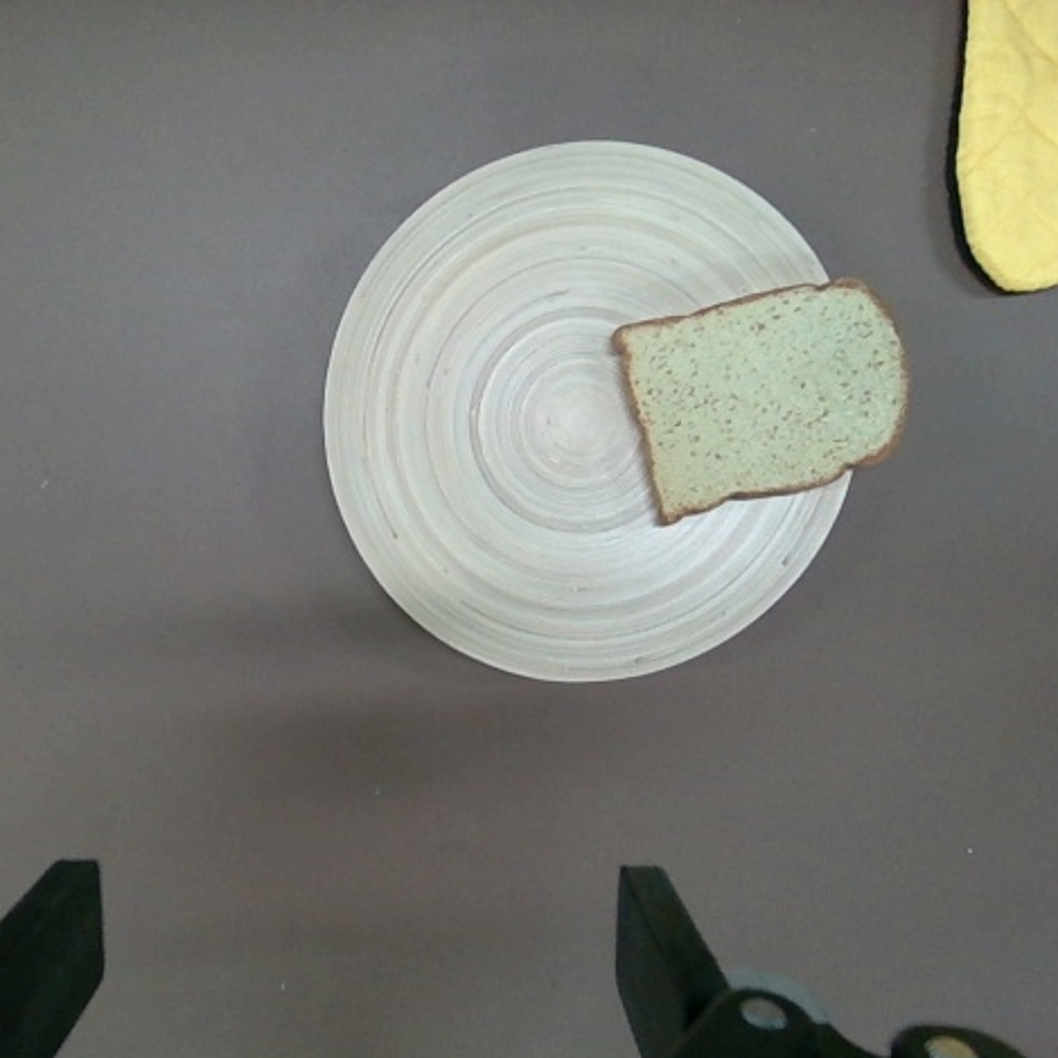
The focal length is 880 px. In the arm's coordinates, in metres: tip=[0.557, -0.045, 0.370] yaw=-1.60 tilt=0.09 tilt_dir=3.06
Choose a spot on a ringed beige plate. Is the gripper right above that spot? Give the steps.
Ringed beige plate: at (486, 456)
Spot straight below the gripper: (404, 552)
Offset right in the picture ~ 0.048 m
Offset up in the picture ~ 0.053 m
Picture right, in the arm's axes = (cos(yaw), sin(yaw)) = (cos(-1.60), sin(-1.60)) = (-0.029, -1.000)
Picture up, in the arm's axes = (-sin(yaw), cos(yaw)) = (1.000, -0.029)
Move = offset right * picture right + offset up * picture up = 0.048 * (-0.029, -1.000) + 0.053 * (1.000, -0.029) = (0.052, -0.050) m
Target = tip + move = (0.557, -0.045) + (0.052, -0.050) = (0.609, -0.095) m
Length of the move = sqrt(0.052**2 + (-0.050)**2) = 0.072 m
Lined up (within 0.02 m)? 0.072 >= 0.02, so no
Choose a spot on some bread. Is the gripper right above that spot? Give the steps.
Bread: at (765, 393)
Spot straight below the gripper: (404, 552)
Offset right in the picture ~ 0.200 m
Offset up in the picture ~ 0.088 m
Picture right, in the arm's axes = (cos(yaw), sin(yaw)) = (cos(-1.60), sin(-1.60)) = (-0.029, -1.000)
Picture up, in the arm's axes = (-sin(yaw), cos(yaw)) = (1.000, -0.029)
Move = offset right * picture right + offset up * picture up = 0.200 * (-0.029, -1.000) + 0.088 * (1.000, -0.029) = (0.082, -0.203) m
Target = tip + move = (0.557, -0.045) + (0.082, -0.203) = (0.639, -0.248) m
Length of the move = sqrt(0.082**2 + (-0.203)**2) = 0.219 m
Lined up (within 0.02 m)? 0.219 >= 0.02, so no
